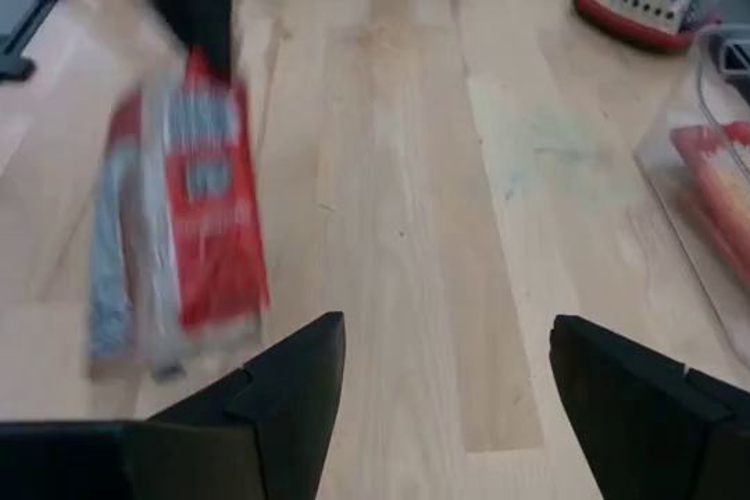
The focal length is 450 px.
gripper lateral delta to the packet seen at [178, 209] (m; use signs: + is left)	0.11
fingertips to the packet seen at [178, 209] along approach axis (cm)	9
